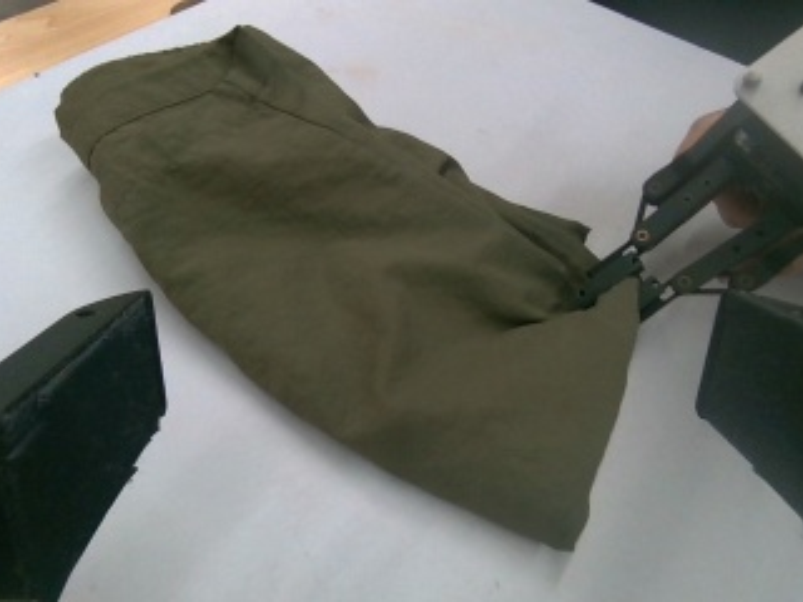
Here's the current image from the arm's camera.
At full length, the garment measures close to 28 cm.
